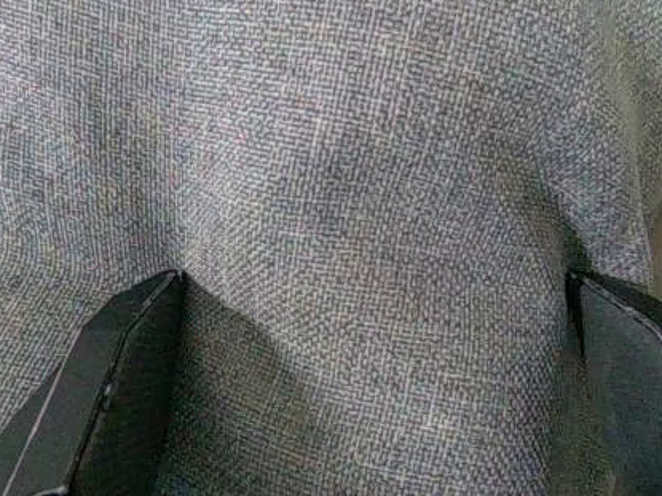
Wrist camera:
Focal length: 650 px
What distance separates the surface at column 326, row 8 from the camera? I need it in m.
approx. 0.083 m

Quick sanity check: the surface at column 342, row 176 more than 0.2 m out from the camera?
no

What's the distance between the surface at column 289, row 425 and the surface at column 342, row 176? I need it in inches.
approx. 1.4 in

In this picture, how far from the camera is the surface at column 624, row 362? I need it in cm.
approx. 8.8 cm

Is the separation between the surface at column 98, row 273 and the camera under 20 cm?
yes

